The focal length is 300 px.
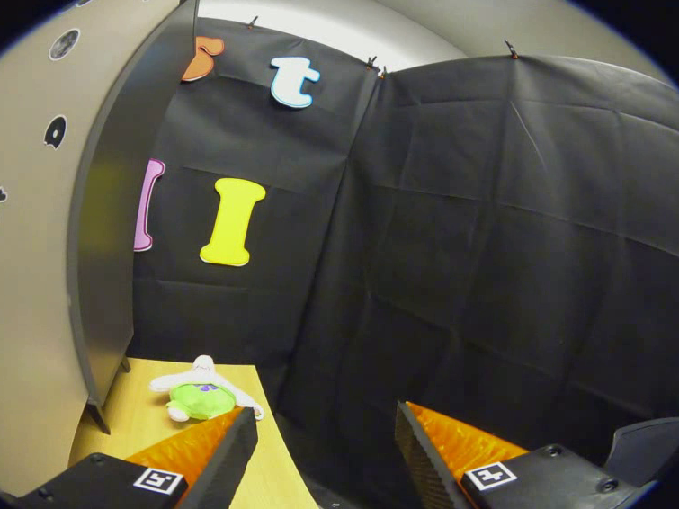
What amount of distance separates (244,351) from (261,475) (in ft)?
2.076

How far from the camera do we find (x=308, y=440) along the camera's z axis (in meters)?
0.914

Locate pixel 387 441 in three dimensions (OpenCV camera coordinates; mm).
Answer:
(159, 640, 695)

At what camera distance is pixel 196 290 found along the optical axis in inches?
30.57

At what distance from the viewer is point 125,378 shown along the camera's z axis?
0.464 m

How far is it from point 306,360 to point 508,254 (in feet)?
2.581

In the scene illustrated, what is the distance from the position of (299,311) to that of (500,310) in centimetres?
68.9

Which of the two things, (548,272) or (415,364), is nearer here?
(548,272)

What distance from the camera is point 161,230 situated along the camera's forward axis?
677 mm

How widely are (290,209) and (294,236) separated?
103 mm

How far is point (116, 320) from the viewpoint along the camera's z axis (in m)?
0.398

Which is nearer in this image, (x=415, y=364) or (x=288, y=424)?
(x=415, y=364)

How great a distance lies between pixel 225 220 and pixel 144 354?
1.779ft

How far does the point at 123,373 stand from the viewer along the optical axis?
1.558ft

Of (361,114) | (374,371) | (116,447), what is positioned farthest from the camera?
(361,114)

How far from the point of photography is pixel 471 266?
0.641 metres

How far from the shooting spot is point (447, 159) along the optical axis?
2.399 ft

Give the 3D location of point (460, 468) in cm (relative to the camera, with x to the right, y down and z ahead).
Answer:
(4.4, 8.2, 6.6)

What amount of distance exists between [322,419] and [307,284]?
576 millimetres

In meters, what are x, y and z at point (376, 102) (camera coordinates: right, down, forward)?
(0.150, -0.673, 0.962)

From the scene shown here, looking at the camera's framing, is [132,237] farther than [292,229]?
No

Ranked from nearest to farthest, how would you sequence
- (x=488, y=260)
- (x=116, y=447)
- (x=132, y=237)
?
(x=116, y=447), (x=132, y=237), (x=488, y=260)

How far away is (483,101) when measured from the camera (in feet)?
2.167
